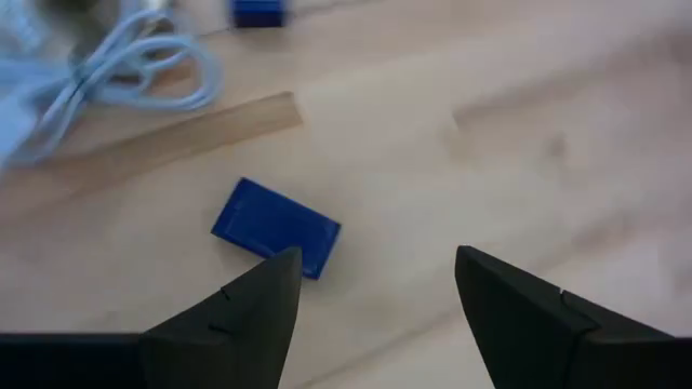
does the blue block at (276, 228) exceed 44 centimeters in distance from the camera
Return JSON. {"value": false}
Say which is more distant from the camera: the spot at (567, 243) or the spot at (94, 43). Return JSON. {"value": "spot at (567, 243)"}
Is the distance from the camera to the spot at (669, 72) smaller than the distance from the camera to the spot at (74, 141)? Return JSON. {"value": false}
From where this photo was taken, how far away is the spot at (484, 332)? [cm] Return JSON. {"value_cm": 8.8}
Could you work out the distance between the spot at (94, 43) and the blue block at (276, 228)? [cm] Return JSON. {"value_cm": 13.1}
